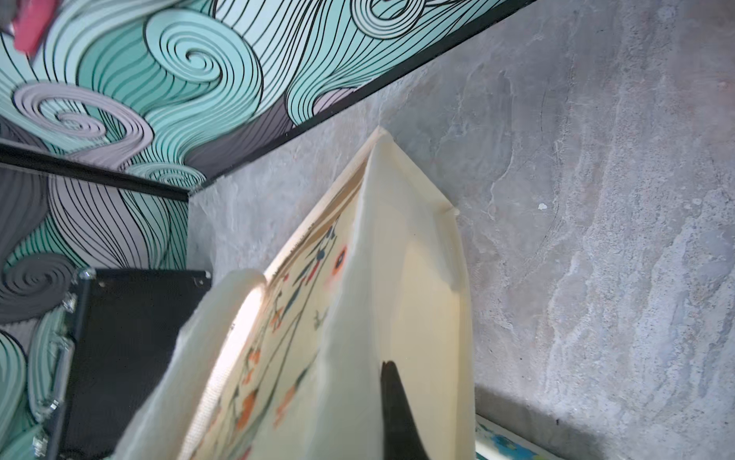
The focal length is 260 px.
- Give me the direct distance from the black briefcase at x=133, y=351 to point x=154, y=290.
- ~10.5 centimetres.
- Give me the direct distance from point x=397, y=404 to point x=115, y=210.
- ~84.3 centimetres.
- Give me the direct distance from point x=542, y=408 to point x=340, y=106.
- ~52.3 centimetres.
- Give me the direct distance from point x=667, y=70 to point x=158, y=93.
- ~71.3 centimetres.
- Checking: how far is the black briefcase at x=133, y=351 from my camera right now?
- ~50.1 centimetres.
- I'd like the distance from the camera to point x=154, y=290.
- ~54.3 centimetres.
- What is the depth value of point x=542, y=408?
- ~27.9 centimetres.
- Give me the range from the camera to point x=667, y=70.
- ~26.5 centimetres.
